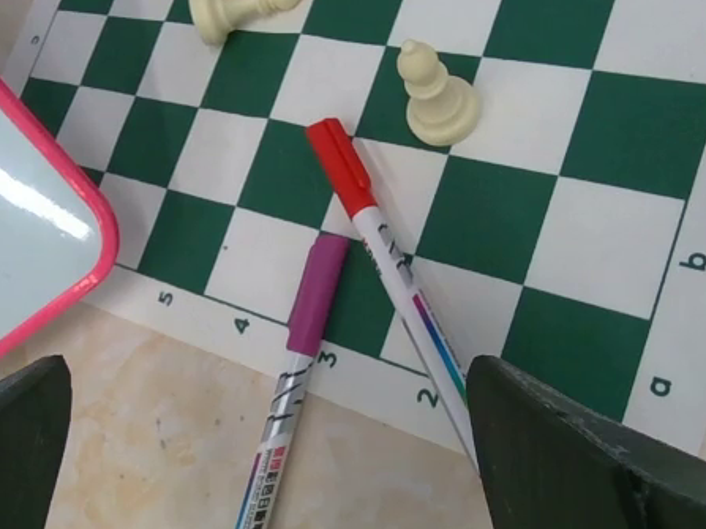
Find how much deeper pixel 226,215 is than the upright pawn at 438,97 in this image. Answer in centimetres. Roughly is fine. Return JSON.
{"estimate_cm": 4}
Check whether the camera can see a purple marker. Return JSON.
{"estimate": true}
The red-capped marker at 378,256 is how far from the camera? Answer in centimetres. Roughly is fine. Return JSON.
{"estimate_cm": 23}
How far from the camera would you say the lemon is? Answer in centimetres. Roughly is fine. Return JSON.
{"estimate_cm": null}
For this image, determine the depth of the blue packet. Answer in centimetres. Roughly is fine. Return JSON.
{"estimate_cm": null}
